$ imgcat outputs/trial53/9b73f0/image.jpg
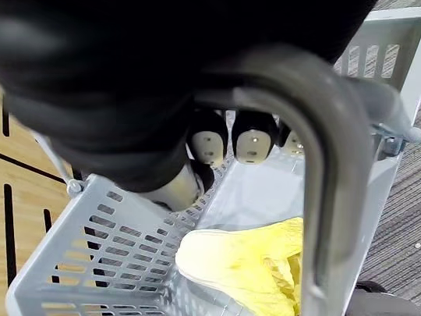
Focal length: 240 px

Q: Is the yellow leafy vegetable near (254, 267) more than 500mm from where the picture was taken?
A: no
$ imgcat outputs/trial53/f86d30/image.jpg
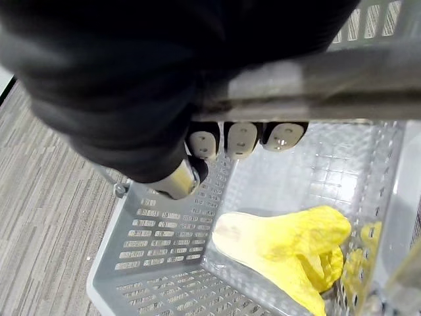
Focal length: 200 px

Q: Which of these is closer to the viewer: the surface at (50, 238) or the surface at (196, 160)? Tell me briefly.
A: Closer: the surface at (196, 160)
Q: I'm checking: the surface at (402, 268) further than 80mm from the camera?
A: yes
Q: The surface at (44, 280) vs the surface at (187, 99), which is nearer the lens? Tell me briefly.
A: That would be the surface at (187, 99).
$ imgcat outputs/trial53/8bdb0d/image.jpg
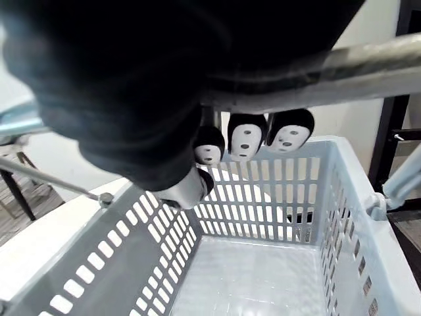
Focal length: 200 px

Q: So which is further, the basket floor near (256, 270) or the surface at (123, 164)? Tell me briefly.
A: The basket floor near (256, 270) lies farther out.
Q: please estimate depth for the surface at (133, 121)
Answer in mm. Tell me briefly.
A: About 53mm.
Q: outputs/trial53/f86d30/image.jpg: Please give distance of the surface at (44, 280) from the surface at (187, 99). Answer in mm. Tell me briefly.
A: It comes to 1050mm.
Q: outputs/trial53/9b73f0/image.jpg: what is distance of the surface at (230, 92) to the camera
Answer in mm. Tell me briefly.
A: Looks like 65mm.
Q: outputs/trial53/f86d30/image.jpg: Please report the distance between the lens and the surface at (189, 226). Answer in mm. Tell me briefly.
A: I'd say 333mm.
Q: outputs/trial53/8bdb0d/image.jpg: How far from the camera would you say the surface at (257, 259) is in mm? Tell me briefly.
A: 317mm, roughly.
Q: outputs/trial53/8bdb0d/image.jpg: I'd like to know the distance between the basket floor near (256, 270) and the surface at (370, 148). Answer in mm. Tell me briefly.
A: About 511mm, straight-line.
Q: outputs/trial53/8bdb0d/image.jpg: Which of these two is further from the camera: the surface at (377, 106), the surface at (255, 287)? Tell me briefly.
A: Farther: the surface at (377, 106)
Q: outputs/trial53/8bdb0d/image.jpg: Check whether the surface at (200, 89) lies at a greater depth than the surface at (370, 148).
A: no
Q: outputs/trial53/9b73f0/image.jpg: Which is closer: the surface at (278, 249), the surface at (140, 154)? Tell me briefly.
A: Should be the surface at (140, 154).
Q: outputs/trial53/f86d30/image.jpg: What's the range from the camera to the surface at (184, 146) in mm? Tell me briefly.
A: 84mm or so.
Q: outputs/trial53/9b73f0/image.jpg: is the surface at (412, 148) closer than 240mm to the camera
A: no
